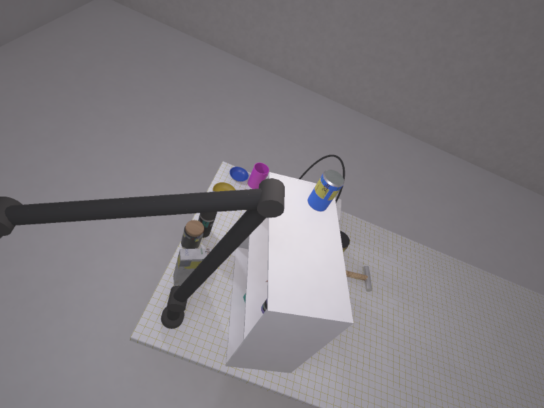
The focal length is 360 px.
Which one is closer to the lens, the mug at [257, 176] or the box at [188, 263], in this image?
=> Pretty sure it's the box.
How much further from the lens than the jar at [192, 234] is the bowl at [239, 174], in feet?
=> Approximately 1.4 ft.
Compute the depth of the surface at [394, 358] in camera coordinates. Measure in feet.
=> That's 4.4 ft.
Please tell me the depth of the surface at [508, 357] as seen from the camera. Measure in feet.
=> Close to 5.0 ft.
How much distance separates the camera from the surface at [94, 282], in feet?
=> Its depth is about 6.7 ft.
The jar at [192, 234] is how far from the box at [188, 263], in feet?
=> Estimated: 0.5 ft.
